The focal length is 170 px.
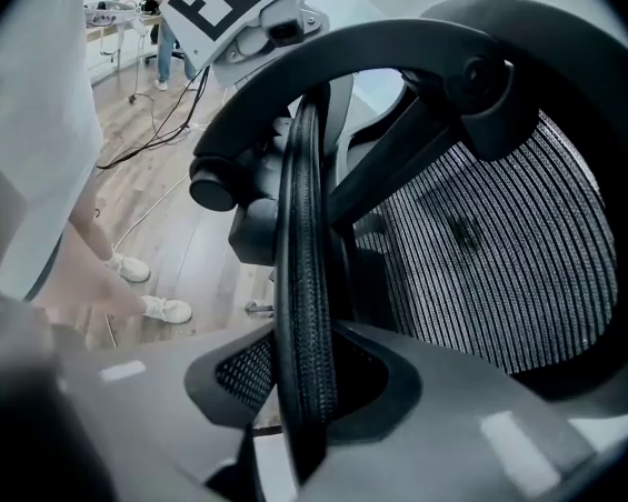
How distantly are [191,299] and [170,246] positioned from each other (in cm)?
32.1

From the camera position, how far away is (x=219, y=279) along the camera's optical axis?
870mm

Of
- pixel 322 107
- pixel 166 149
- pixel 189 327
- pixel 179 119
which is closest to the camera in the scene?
pixel 322 107

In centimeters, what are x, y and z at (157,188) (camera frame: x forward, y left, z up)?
(77.5, 98.9, 38.3)

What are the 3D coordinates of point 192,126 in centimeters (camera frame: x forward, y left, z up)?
(103.1, 105.2, 107.2)

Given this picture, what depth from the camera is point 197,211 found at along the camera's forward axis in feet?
2.971

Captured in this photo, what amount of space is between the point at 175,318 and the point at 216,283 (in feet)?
0.932

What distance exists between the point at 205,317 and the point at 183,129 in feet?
4.800

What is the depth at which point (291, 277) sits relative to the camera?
85 millimetres

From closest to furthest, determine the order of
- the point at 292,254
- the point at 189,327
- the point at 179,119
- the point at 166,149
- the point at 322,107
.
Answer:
the point at 292,254
the point at 322,107
the point at 189,327
the point at 166,149
the point at 179,119

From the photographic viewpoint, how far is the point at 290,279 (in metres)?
0.084

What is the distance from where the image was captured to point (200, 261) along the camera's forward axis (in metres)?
0.838

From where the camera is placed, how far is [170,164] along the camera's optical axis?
859 millimetres

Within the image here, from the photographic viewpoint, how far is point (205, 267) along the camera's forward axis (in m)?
0.844

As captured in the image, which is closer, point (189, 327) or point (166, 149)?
point (189, 327)

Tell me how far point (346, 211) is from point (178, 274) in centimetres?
98.6

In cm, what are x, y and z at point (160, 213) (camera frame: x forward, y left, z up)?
(76.2, 90.4, 20.7)

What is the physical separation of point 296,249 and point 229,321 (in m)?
0.945

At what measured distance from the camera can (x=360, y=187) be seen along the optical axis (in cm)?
11.3

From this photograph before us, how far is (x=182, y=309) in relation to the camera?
2.321 feet

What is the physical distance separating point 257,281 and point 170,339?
572 mm

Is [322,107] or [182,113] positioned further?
[182,113]
